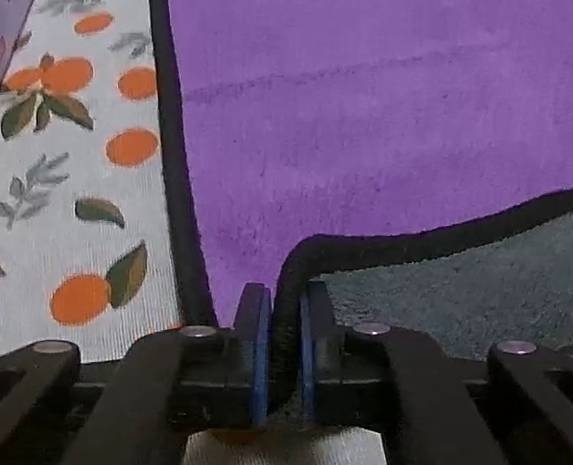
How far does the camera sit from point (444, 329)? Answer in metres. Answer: 0.173 m
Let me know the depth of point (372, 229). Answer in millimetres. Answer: 216 mm
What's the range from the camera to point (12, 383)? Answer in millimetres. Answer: 88 mm
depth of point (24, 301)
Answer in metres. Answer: 0.204 m
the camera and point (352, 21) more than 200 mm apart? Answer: Yes
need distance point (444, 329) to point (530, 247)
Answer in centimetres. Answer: 4.0 cm
